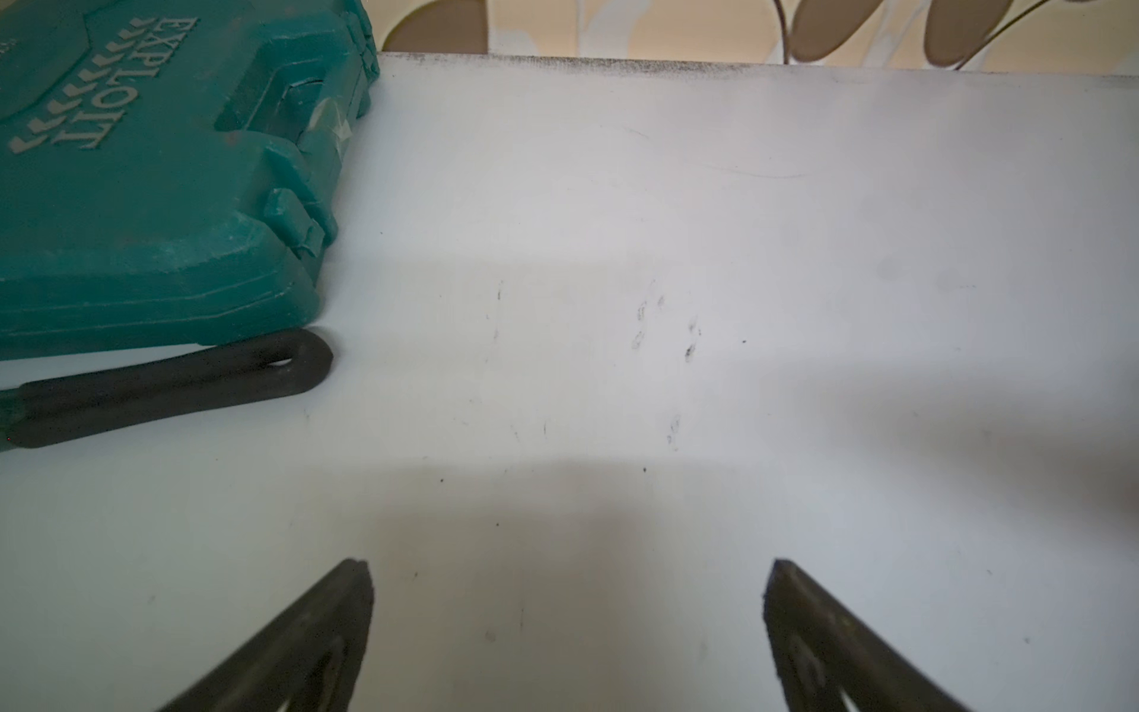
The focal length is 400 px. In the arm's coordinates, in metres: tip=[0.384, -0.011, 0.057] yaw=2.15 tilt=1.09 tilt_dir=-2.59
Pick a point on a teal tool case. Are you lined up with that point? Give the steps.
Teal tool case: at (180, 112)
Going straight down, the gripper lands at: (561, 600)
Gap right in the image ~ -0.174 m
Gap up in the image ~ 0.174 m
Image right, in the arm's axes = (cos(yaw), sin(yaw)) = (cos(2.15), sin(2.15)) = (-0.547, 0.837)
Image up, in the arm's axes = (-sin(yaw), cos(yaw)) = (-0.837, -0.547)
Move = gap right * image right + gap up * image up = -0.174 * (-0.547, 0.837) + 0.174 * (-0.837, -0.547) = (-0.050, -0.241) m
New position = tip + move = (0.384, -0.011) + (-0.050, -0.241) = (0.334, -0.252) m
Length of the move = sqrt((-0.050)**2 + (-0.241)**2) = 0.246 m
Lined up (within 0.02 m)? 0.246 >= 0.02, so no
